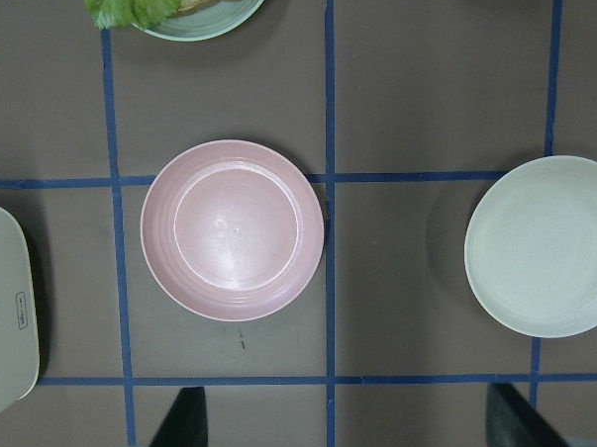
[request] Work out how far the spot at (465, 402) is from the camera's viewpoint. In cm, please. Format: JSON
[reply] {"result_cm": 54.5}
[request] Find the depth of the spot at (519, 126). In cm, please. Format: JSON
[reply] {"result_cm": 50.5}
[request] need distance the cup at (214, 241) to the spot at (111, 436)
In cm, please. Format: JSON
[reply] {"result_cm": null}
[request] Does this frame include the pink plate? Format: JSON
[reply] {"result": true}
